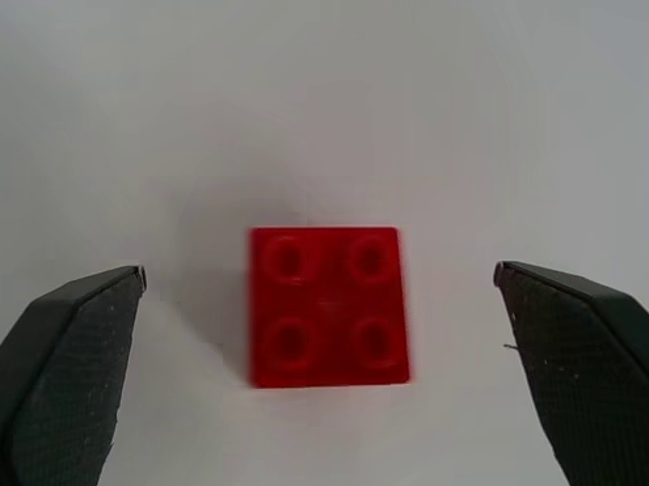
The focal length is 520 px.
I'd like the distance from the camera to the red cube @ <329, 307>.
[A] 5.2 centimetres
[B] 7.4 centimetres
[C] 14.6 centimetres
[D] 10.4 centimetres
D

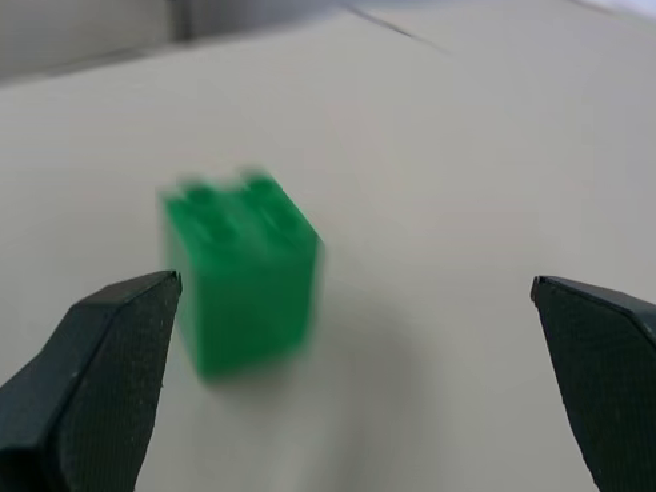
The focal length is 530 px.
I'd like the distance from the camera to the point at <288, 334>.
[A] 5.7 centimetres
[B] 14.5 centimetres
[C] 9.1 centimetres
B

